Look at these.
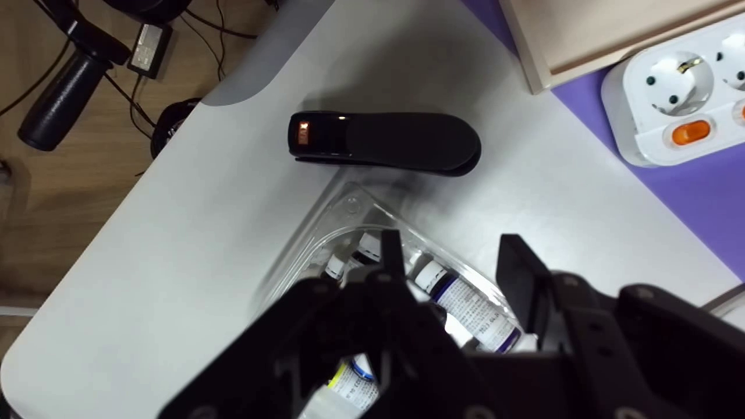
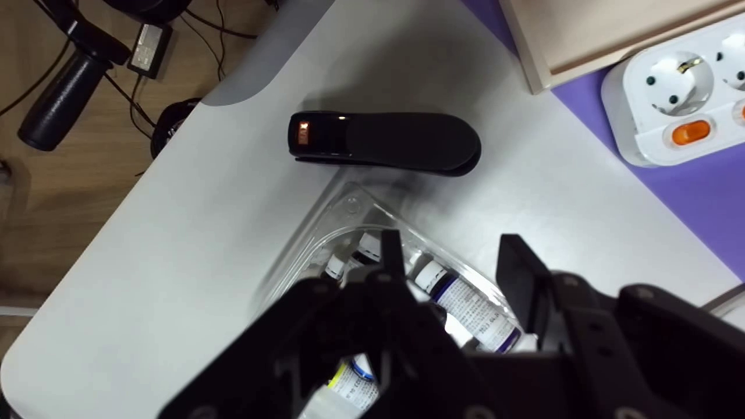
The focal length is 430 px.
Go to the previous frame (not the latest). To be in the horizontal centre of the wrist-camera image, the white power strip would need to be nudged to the left.
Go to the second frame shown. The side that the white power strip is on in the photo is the right.
